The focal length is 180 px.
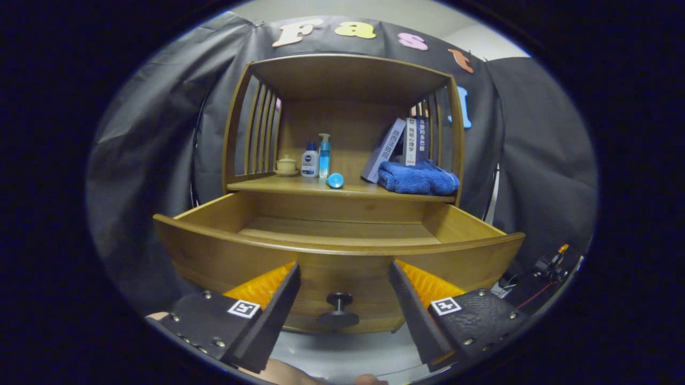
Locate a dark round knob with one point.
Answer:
(339, 310)

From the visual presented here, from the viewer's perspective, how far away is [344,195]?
0.351 meters

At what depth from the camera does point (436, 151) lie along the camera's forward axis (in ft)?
1.478

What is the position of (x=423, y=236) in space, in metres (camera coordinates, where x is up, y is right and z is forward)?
(-0.106, 0.192, 0.407)

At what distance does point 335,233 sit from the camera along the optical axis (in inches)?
16.14

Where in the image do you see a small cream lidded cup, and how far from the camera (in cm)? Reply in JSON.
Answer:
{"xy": [287, 165], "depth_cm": 57.9}

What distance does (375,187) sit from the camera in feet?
1.410

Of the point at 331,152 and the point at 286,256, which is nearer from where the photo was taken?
the point at 286,256

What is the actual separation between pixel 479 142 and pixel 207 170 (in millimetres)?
1328

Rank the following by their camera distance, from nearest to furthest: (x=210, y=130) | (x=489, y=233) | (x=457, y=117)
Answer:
(x=489, y=233) → (x=457, y=117) → (x=210, y=130)

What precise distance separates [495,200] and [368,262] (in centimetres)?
116.2

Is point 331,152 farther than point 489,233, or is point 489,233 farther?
point 331,152

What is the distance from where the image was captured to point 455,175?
36.1 centimetres

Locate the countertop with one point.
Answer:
(354,188)

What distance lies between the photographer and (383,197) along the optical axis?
34.6 cm

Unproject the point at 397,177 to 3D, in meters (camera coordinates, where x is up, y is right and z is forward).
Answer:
(0.053, 0.106, 0.354)

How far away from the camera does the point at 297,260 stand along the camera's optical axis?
0.145 m

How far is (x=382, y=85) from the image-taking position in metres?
0.447

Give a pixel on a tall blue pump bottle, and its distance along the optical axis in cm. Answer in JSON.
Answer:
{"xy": [324, 155], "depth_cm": 60.9}

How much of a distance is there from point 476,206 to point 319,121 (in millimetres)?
974

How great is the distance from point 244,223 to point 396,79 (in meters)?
0.640

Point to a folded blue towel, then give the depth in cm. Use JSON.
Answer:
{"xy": [419, 178], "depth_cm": 34.7}
